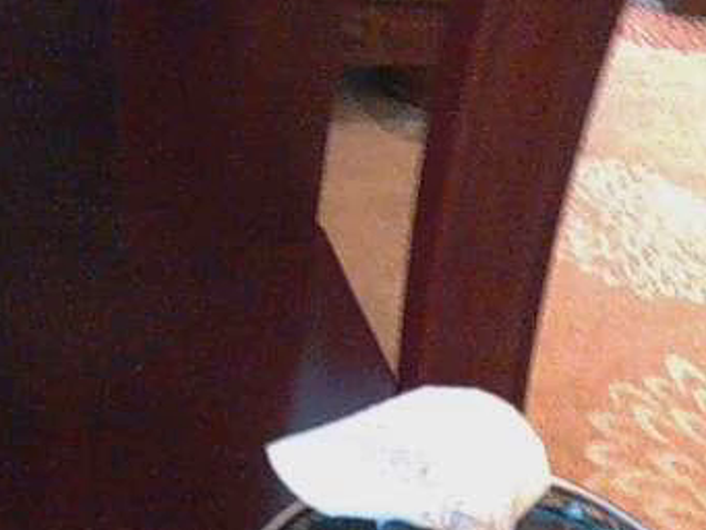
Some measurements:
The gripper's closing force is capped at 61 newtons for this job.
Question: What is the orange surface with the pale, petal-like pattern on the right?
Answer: It looks like a patterned carpet.

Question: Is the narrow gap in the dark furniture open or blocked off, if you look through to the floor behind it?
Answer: Open

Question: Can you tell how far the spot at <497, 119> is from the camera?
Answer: The depth is 34.8 centimeters.

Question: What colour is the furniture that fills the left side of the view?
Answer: It is a dark reddish brown.

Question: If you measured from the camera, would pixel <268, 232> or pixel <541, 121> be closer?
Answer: The closer one is pixel <541, 121>.

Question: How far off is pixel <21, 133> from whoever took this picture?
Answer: 63.6 centimeters or so.

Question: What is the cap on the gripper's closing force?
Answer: 61 newtons

